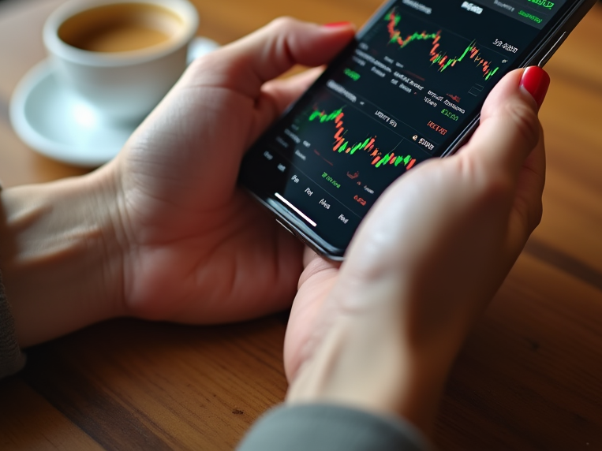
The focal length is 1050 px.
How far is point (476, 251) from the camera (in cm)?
45.5
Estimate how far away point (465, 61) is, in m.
0.533
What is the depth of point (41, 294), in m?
0.524
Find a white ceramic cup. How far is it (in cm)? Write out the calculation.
Location: (121, 69)
Endpoints: (57, 77), (197, 27)
Size in the image = √((197 - 57)² + (77 - 27)²) = 149 px
Actual size ≈ 9.0 cm
Depth = focal length × actual size / size in the image = 1050 × 9.0 / 149 = 63.4 cm
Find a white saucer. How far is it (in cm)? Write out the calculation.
Location: (69, 117)
Endpoints: (13, 128), (215, 45)
Size in the image = √((215 - 13)² + (128 - 45)²) = 218 px
Actual size ≈ 13.5 cm
Depth = focal length × actual size / size in the image = 1050 × 13.5 / 218 = 65.0 cm
